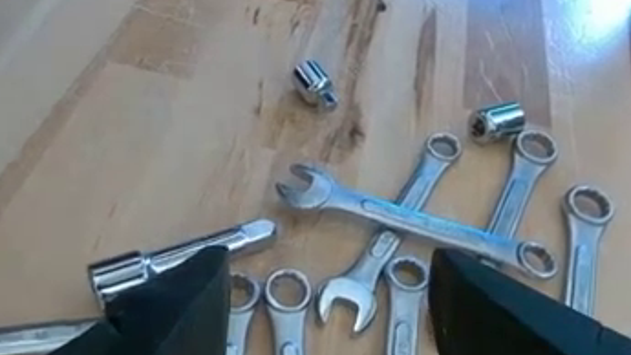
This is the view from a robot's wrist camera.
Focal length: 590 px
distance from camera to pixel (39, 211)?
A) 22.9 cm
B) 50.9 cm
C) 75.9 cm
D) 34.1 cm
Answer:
A) 22.9 cm
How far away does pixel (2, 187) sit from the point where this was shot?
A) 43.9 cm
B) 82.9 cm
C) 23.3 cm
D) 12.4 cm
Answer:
C) 23.3 cm
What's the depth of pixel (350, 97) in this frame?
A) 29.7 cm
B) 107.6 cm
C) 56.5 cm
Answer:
A) 29.7 cm
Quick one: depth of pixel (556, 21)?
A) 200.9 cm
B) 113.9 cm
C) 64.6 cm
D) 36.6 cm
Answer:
D) 36.6 cm
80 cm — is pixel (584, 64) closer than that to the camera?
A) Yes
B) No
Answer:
A) Yes
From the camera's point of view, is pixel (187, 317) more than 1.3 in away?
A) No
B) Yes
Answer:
B) Yes
